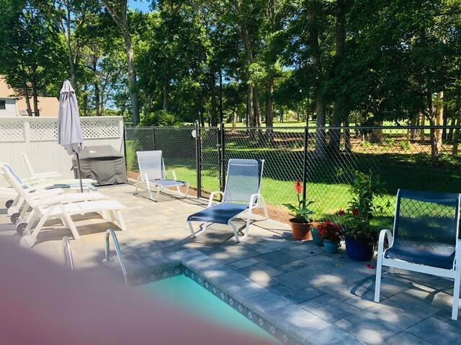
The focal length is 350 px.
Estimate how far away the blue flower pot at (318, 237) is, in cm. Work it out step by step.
Edge pixels: (312, 226), (321, 246)
True size ≈ 30.0 cm
Apparent size = √((321 − 312)² + (246 − 226)²) = 22 px
Depth = focal length × true size / apparent size = 350 × 30.0 / 22 = 477.3 cm
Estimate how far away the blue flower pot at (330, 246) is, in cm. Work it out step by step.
Edge pixels: (323, 246), (338, 246)
True size ≈ 19.7 cm
Apparent size = 338 − 323 = 15 px
Depth = focal length × true size / apparent size = 350 × 19.7 / 15 = 459.7 cm
